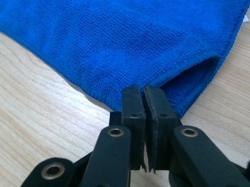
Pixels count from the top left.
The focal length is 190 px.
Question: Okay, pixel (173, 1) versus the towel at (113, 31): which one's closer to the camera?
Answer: The towel at (113, 31) is in front.

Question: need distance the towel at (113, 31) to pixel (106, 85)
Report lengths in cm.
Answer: They're about 4.4cm apart.

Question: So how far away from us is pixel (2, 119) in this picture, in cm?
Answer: 14.0cm, roughly.

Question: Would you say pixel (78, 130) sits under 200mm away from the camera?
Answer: Yes.

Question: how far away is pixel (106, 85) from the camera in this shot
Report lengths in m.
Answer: The depth is 0.125m.

